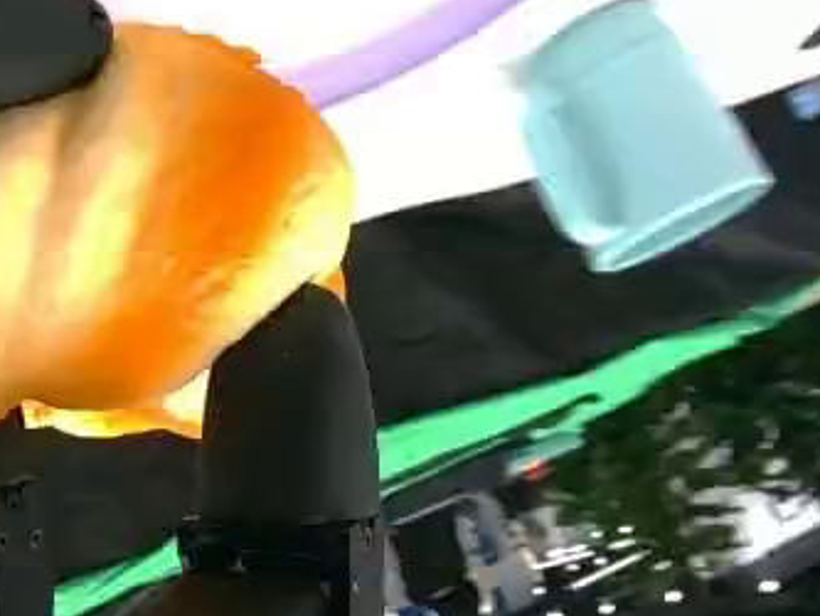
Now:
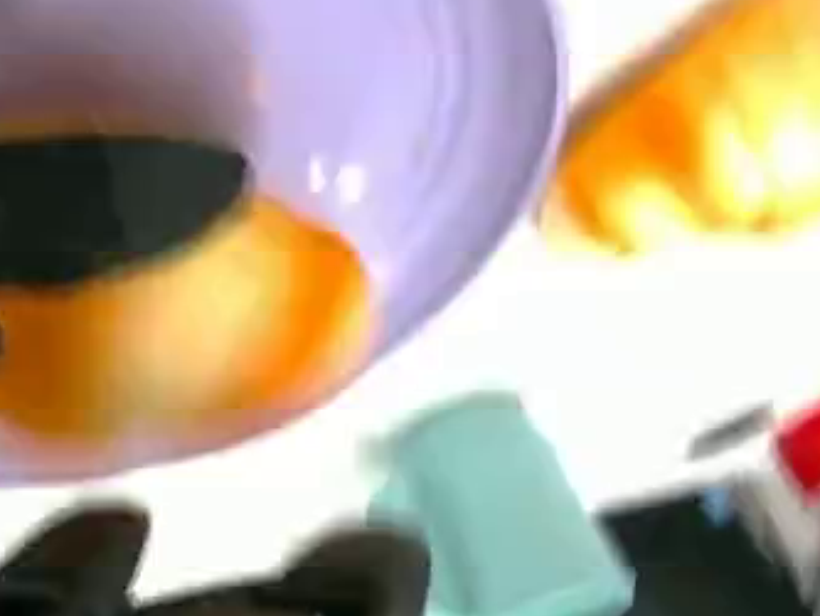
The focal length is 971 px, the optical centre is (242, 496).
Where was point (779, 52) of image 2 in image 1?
out of view
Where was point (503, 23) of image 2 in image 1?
out of view
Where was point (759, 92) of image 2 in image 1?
out of view
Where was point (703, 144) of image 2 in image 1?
out of view
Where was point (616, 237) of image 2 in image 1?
out of view
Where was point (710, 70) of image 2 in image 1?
out of view
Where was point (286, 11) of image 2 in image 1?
out of view
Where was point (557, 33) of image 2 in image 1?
out of view
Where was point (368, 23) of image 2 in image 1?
out of view
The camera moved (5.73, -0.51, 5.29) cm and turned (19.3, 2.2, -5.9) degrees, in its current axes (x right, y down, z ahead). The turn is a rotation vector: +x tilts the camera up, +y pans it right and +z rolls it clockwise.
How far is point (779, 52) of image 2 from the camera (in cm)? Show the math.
In image 1: out of view, so can't triangulate
Depth ~ 23.3 cm
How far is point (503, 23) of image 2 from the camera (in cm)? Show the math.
In image 1: out of view, so can't triangulate
Depth ~ 19.8 cm
